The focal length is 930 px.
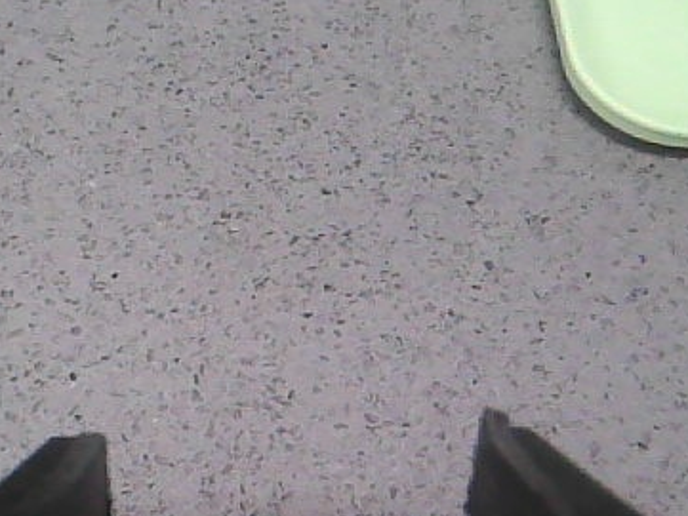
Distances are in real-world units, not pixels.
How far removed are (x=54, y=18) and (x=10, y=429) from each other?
0.474ft

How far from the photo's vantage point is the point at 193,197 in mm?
275

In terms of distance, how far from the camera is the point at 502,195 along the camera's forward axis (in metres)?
0.291

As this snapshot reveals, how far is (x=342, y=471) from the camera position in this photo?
0.236 metres

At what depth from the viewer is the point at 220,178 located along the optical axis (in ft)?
0.919

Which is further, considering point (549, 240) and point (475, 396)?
point (549, 240)

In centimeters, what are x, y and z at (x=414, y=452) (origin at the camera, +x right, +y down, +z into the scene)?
(1.8, 5.0, 24.1)

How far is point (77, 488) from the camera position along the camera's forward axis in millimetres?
102

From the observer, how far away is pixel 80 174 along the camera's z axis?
27.4 centimetres

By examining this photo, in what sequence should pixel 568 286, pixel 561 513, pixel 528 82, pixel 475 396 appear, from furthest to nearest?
pixel 528 82, pixel 568 286, pixel 475 396, pixel 561 513

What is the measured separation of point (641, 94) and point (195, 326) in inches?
6.70

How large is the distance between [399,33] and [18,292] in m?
0.156

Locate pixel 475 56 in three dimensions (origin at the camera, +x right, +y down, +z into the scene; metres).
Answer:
(0.044, -0.068, 0.321)

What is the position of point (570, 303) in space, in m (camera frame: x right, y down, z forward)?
(0.065, 0.013, 0.273)

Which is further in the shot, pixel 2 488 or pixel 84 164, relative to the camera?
pixel 84 164

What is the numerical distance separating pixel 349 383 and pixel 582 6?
0.171 metres

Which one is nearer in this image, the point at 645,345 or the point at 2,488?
the point at 2,488

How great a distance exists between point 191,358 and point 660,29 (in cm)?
20.5

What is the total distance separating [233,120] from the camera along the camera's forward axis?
0.292m

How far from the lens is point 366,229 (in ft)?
0.908

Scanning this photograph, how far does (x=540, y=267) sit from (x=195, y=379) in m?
0.106

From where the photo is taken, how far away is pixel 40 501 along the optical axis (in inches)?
3.68

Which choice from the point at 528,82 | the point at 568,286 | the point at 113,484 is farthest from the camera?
the point at 528,82
